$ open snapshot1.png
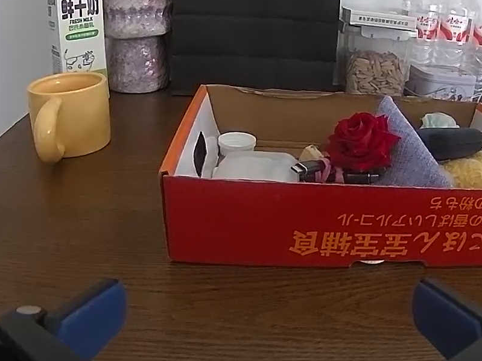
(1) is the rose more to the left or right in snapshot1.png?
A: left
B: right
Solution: B
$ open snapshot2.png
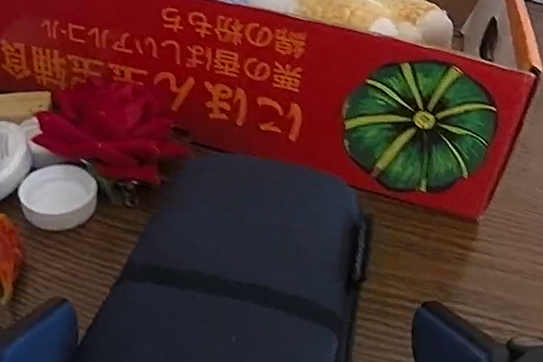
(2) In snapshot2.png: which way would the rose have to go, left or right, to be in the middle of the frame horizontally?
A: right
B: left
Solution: A
